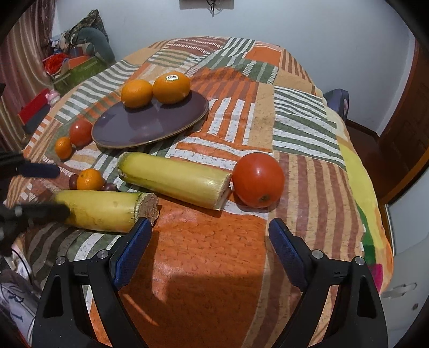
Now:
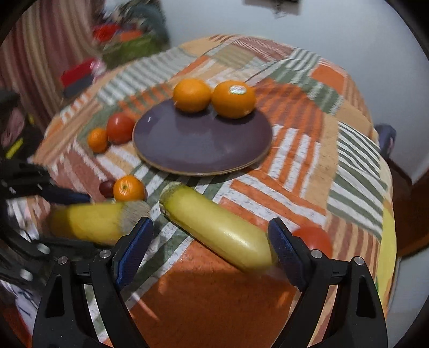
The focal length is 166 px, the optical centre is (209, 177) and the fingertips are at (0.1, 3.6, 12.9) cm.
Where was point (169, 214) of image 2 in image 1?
[126, 176]
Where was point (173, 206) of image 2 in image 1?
[129, 166]
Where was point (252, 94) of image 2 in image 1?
[186, 79]
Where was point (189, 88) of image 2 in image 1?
[133, 87]
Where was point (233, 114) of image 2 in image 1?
[172, 98]
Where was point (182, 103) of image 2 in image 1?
[129, 101]
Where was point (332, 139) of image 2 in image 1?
[268, 98]
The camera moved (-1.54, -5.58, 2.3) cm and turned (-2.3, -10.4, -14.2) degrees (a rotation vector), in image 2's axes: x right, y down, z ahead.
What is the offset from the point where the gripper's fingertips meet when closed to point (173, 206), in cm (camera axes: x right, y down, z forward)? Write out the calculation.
Same point in image 1: (129, 166)
Lens distortion: small
With the camera's turn undone = (129, 166) rotated by (2.3, 10.4, 14.2) degrees = (168, 146)
Parallax in y = 146 - 206 = -60 px
Pixels from centre = 146 - 177 = -31 px
Depth = (focal length * move down - pixels from centre * move ahead) / parallax = (166 * (-5.58) - (-31) * 2.3) / (-60) = (-926.28 - (-71.3)) / (-60) = -854.98 / (-60) = 14.2 cm
Right of the camera = (x - centre x) * depth / focal length = (173 - 209) * 14.2 / 166 = -3.1 cm
Down from the camera = (y - centre y) * depth / focal length = (206 - 177) * 14.2 / 166 = 2.5 cm
From the fingertips = (right, down, depth) - fingertips = (-3.1, 2.5, 14.2) - (0.1, 3.6, 12.9) = (-3.2, -1.1, 1.3) cm
If I closed now, would that point be between the fingertips? no
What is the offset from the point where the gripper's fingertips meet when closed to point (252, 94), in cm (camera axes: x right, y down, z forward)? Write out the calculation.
Same point in image 1: (186, 79)
Lens distortion: too large to triangulate
Depth ≈ 21.1 cm
Right of the camera ≈ 6.1 cm
Down from the camera ≈ -11.9 cm
From the fingertips = (right, down, depth) - fingertips = (6.1, -11.9, 21.1) - (0.1, 3.6, 12.9) = (6.0, -15.5, 8.2) cm
If I closed now, would that point be between the fingertips? no
